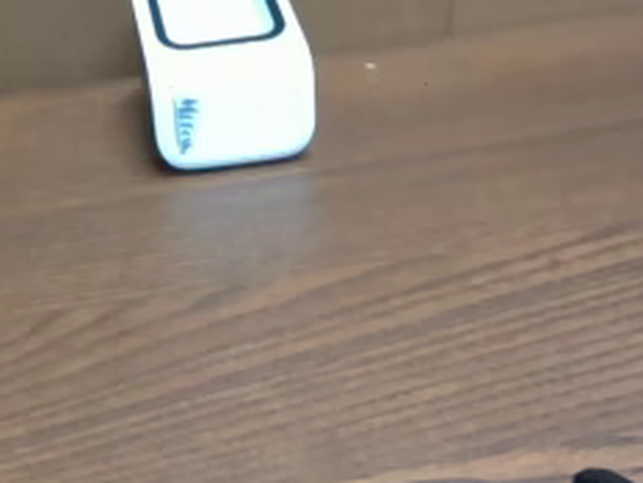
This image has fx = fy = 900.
Question: How far away does the spot at <114, 166> sit from the point where this was shot? Use cm.
Answer: 50

Question: How far away does the spot at <387, 200> sit from the point where this was shot? Use cm.
Answer: 48

Question: How far away does the spot at <172, 81> sit from the point where this was shot? Use cm.
Answer: 47

Question: How far away does the spot at <390, 478> sit from the point where this was shot? Use cm.
Answer: 32

Question: How far away does the spot at <37, 365> sit from the point where this was shot? Use cm.
Answer: 36

Question: How far away does the spot at <528, 131> sit from the point where this was shot? Use cm.
Answer: 55

Question: Measure how far the spot at <390, 478> and the spot at <172, 81> are from each other. Use cm.
Answer: 24

